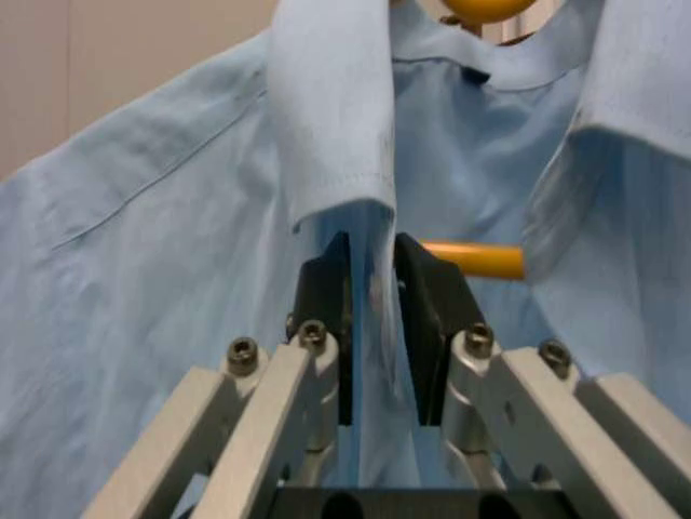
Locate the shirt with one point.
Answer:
(162, 239)

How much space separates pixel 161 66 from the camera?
0.497 metres
